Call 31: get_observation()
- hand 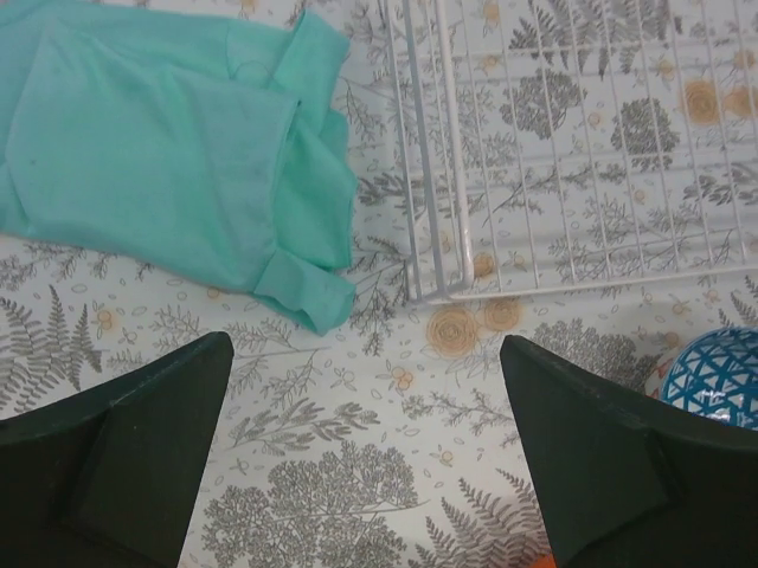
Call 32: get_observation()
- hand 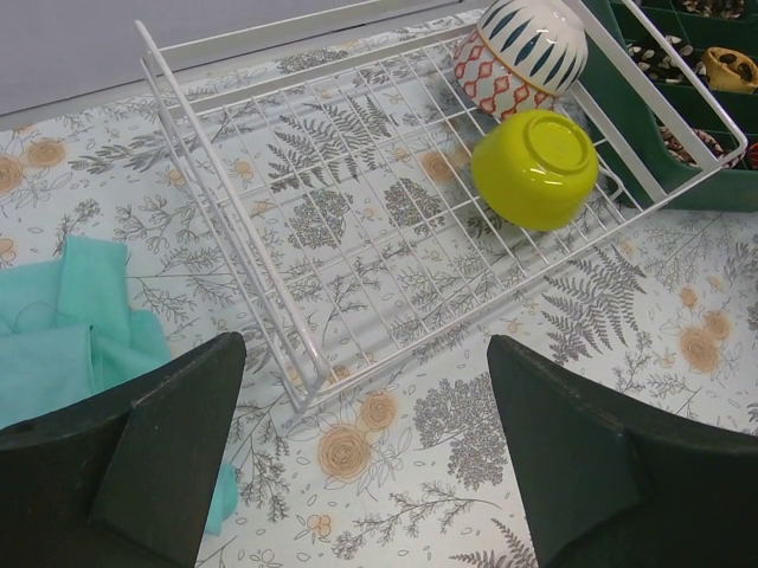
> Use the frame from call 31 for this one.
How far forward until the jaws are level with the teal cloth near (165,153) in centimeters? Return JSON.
{"answer_cm": 19.7}
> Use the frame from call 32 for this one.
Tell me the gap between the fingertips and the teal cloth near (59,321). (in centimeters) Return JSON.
{"answer_cm": 26.6}
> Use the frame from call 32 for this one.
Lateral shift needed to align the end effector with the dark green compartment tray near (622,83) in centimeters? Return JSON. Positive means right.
{"right_cm": 24.4}
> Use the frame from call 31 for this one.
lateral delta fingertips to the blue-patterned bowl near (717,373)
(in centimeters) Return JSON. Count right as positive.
{"right_cm": 26.7}
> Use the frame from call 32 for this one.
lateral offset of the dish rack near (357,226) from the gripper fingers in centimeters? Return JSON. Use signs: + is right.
{"right_cm": -1.2}
